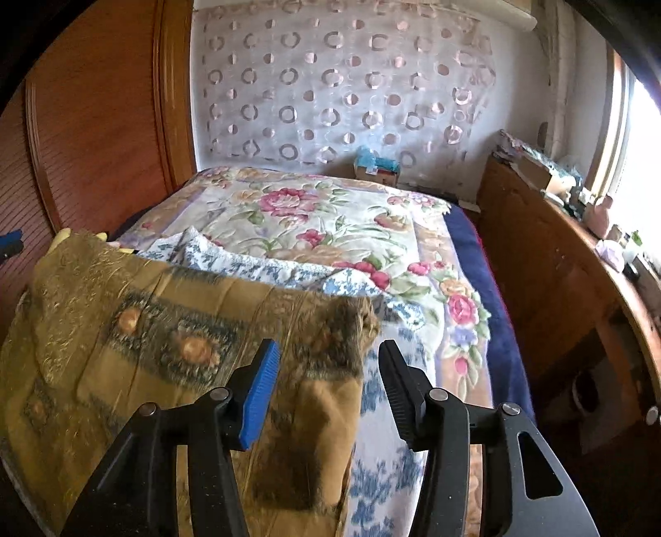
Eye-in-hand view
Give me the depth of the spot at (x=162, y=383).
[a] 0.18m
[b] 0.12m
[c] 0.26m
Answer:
[a] 0.18m
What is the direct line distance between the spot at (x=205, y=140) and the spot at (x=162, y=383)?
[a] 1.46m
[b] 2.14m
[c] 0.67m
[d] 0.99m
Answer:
[b] 2.14m
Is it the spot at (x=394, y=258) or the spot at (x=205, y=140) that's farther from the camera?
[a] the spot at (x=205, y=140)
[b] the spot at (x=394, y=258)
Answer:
[a] the spot at (x=205, y=140)
